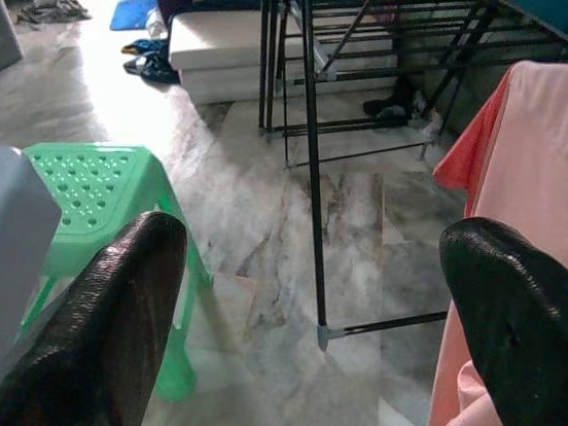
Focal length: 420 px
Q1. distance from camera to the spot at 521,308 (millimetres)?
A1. 70mm

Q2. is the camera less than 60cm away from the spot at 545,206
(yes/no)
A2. yes

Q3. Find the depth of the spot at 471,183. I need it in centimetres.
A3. 42.7cm

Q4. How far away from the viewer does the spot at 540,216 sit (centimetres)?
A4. 32.7cm

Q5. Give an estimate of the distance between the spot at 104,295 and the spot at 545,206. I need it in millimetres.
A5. 348mm

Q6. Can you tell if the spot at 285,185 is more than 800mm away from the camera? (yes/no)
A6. yes

